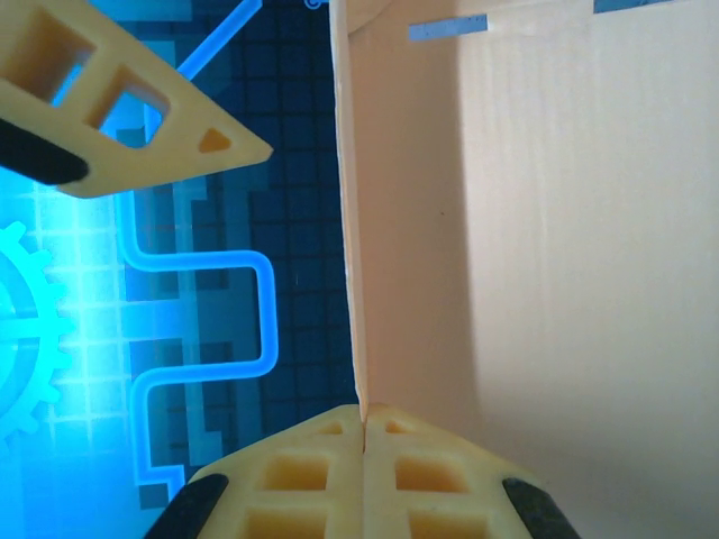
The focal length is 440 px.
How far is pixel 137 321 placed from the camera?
44.4 cm

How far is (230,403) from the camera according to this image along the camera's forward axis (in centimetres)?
45.6

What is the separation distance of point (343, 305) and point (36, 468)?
13.76 inches

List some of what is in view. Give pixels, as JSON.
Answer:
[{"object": "pale panel", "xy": [539, 247]}]

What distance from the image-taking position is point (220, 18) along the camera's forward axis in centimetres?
44.7

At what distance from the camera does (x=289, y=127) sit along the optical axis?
45.6 cm

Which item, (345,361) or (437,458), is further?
(345,361)

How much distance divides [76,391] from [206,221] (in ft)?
0.708

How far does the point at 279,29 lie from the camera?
45.3cm

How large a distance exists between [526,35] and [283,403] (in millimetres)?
426

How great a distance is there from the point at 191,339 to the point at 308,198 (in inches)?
7.48

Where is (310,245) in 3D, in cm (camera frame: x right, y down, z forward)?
(-5.1, -2.5, 46.1)

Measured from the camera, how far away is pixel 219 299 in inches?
17.82

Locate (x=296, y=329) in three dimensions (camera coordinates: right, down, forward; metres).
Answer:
(-0.067, 0.064, 0.461)

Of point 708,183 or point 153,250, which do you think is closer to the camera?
point 708,183

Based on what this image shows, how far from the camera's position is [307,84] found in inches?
18.00

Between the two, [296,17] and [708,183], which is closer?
[708,183]

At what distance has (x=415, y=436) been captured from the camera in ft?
0.251
